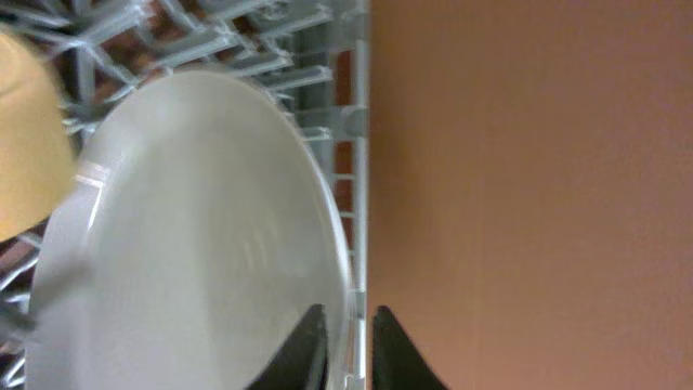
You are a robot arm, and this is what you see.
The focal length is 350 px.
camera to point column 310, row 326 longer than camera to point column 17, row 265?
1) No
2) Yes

1

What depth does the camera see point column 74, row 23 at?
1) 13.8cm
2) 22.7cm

2

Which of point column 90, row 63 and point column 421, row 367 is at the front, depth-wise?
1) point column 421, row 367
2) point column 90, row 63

1

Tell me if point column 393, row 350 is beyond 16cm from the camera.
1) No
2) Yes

1

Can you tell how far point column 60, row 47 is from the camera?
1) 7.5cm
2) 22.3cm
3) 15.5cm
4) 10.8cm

2

